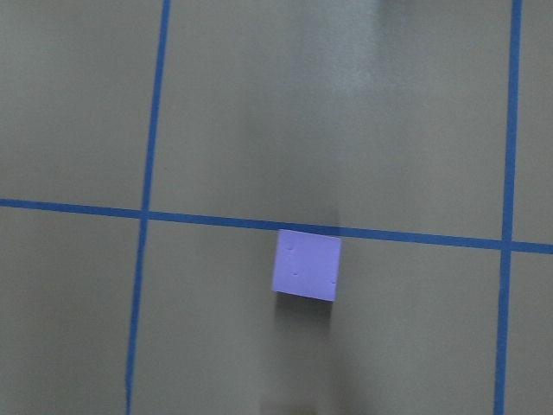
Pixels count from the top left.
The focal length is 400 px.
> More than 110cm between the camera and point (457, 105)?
No.
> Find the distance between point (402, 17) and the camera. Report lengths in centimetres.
That's 48.4cm.
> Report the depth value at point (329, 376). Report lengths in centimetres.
Close to 47.9cm.
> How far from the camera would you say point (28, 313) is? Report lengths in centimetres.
Approximately 53.2cm.
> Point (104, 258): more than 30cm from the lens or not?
Yes.
